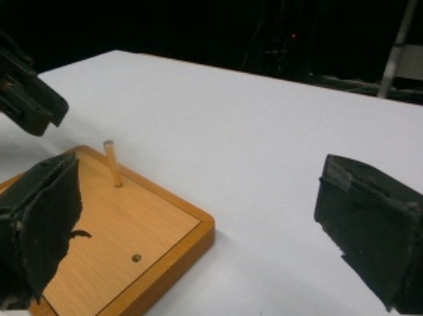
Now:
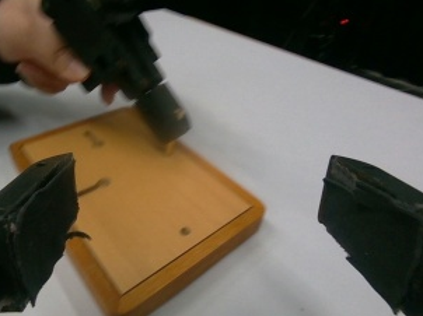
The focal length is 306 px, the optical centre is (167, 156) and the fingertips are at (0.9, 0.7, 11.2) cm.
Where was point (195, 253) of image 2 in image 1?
[146, 278]
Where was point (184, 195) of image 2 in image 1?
[134, 222]
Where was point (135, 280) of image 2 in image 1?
out of view
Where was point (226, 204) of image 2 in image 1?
[176, 224]
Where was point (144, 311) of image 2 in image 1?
out of view
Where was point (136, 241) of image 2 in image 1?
[88, 277]
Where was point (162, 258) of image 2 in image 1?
[114, 289]
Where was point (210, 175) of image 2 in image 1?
[160, 198]
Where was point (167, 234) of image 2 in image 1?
[118, 264]
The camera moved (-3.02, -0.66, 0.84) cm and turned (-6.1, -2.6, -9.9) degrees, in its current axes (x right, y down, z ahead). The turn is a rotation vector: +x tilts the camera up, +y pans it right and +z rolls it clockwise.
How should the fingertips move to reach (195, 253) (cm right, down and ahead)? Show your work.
Same point in image 1: (146, 278)
Lens distortion: small
Corrected for the turn = (146, 278) rotated by (6.1, 2.6, 9.9) degrees = (143, 237)
Disparity in x = 143 - 195 = -52 px
Pixels from centre = 143 - 167 = -24 px
Depth = (focal length * move right - pixels from centre * move ahead) / disparity = (306 * (-3.02) - (-24) * 0.84) / (-52) = (-924.12 - (-20.16)) / (-52) = -903.96 / (-52) = 17.4 cm
Right of the camera = (x - centre x) * depth / focal length = (195 - 167) * 17.4 / 306 = 1.6 cm
Down from the camera = (y - centre y) * depth / focal length = (253 - 156) * 17.4 / 306 = 5.5 cm
Offset = (right, down, depth) - fingertips = (1.6, 5.5, 17.4) - (0.9, 0.7, 11.2) = (0.7, 4.8, 6.2) cm
Would the fingertips close on that exact spot? no
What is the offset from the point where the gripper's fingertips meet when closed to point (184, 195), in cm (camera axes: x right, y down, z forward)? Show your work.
Same point in image 1: (134, 222)
Lens distortion: small
Corrected for the turn = (134, 222) rotated by (6.1, 2.6, 9.9) degrees = (141, 183)
Disparity in x = 141 - 184 = -43 px
Pixels from centre = 141 - 167 = -26 px
Depth = (focal length * move right - pixels from centre * move ahead) / disparity = (306 * (-3.02) - (-26) * 0.84) / (-43) = (-924.12 - (-21.84)) / (-43) = -902.28 / (-43) = 21.0 cm
Right of the camera = (x - centre x) * depth / focal length = (184 - 167) * 21.0 / 306 = 1.2 cm
Down from the camera = (y - centre y) * depth / focal length = (195 - 156) * 21.0 / 306 = 2.7 cm
Offset = (right, down, depth) - fingertips = (1.2, 2.7, 21.0) - (0.9, 0.7, 11.2) = (0.3, 2.0, 9.8) cm
Would the fingertips close on that exact spot? no
